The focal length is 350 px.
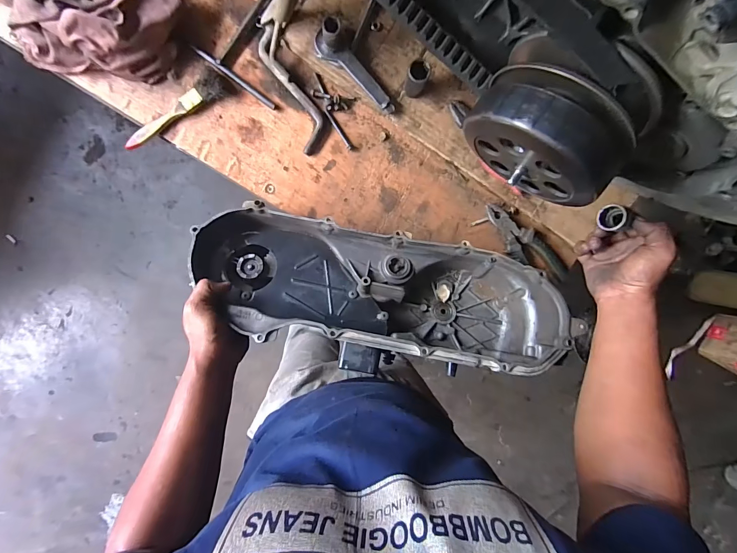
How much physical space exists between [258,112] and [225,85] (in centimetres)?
5.3

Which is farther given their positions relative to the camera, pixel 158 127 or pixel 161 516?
pixel 158 127

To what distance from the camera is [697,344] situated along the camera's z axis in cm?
142.5

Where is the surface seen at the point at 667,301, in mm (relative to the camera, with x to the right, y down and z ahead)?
(1175, 99, 1393)

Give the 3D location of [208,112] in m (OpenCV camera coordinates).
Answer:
(-0.227, -0.232, 0.502)

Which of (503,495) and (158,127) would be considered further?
(158,127)

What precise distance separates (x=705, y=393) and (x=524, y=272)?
5.392 feet

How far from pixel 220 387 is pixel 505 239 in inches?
17.44

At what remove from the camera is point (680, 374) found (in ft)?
5.023

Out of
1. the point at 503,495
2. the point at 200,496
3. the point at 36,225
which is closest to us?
the point at 503,495

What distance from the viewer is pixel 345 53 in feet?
1.610

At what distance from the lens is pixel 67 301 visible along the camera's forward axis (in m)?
1.186

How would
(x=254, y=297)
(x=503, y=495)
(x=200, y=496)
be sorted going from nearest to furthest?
1. (x=503, y=495)
2. (x=200, y=496)
3. (x=254, y=297)

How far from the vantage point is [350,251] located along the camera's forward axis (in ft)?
1.671

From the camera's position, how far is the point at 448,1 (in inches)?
12.22

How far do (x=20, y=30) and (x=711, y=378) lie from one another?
2262mm

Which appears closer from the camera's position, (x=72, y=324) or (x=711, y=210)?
(x=711, y=210)

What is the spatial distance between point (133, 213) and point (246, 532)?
124.9cm

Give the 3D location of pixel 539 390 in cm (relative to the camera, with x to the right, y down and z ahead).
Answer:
(63.5, 42.0, 131.3)

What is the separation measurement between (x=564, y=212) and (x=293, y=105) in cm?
43.8

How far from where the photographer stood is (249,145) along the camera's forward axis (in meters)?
0.510

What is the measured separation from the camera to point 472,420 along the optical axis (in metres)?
1.372

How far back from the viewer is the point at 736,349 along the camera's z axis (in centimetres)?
128.1
